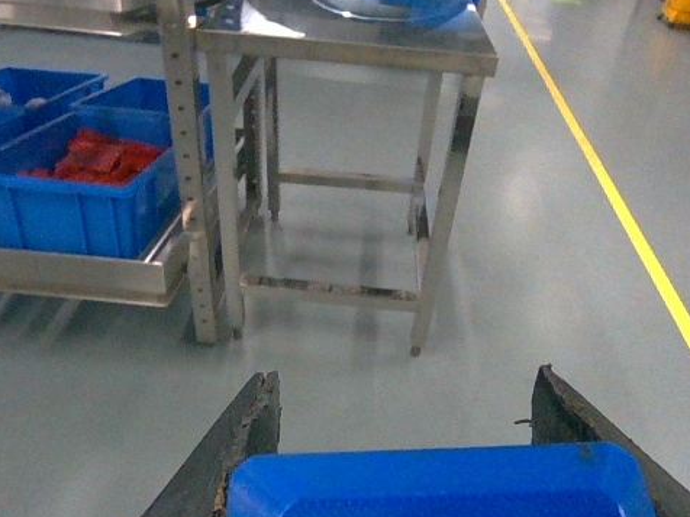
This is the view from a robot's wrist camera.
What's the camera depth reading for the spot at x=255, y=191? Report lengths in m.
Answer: roughly 1.9 meters
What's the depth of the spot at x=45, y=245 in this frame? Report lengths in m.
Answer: roughly 1.2 meters
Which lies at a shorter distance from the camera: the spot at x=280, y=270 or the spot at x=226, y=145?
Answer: the spot at x=226, y=145
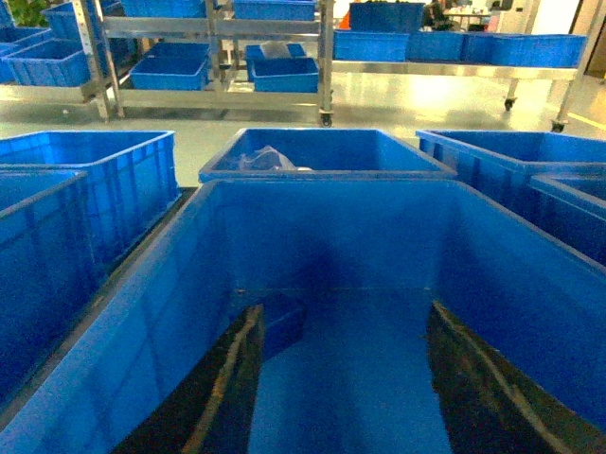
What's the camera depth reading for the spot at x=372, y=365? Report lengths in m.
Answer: roughly 0.4 meters
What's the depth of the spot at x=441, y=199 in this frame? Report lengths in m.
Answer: roughly 0.5 meters
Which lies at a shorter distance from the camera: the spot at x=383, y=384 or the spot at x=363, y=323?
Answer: the spot at x=383, y=384
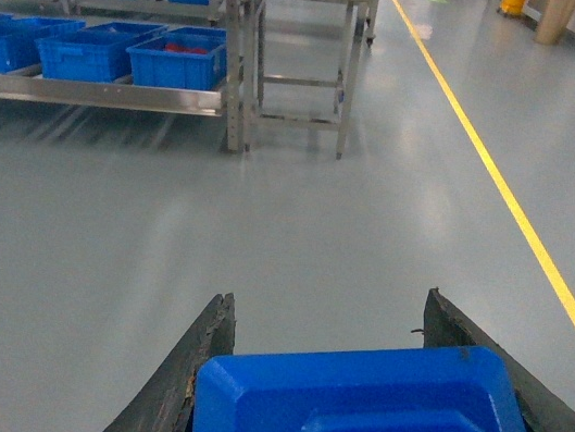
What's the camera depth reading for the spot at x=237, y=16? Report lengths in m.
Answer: roughly 1.8 meters
